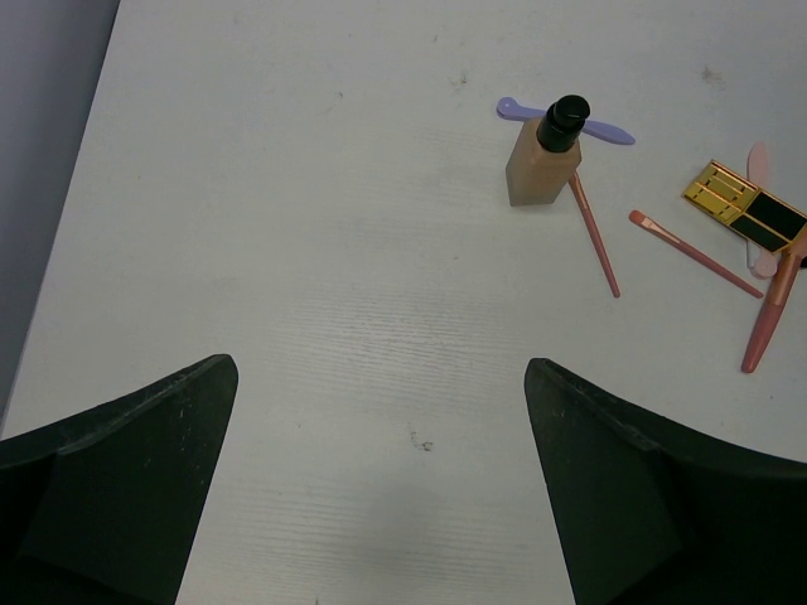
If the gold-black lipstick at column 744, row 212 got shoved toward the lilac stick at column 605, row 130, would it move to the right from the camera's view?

no

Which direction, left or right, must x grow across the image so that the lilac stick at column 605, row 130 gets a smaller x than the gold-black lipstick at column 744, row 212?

right

